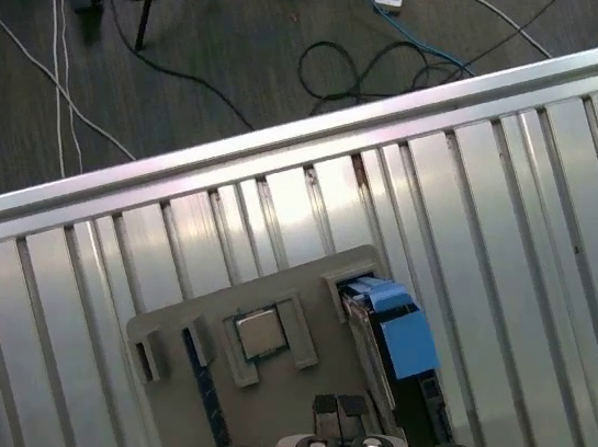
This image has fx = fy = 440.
[request] To bring the camera into contact with one of the disk or the square processor chip at column 259, row 333, which needs more travel?
[reply] the square processor chip
[request] From the camera's view, is it untrue that the disk is not to the left of the square processor chip at column 259, row 333?
[reply] no
[request] To decrease the gap between the disk and the square processor chip at column 259, row 333 by moving only the disk, do I sweep it left or right in the image?
[reply] left
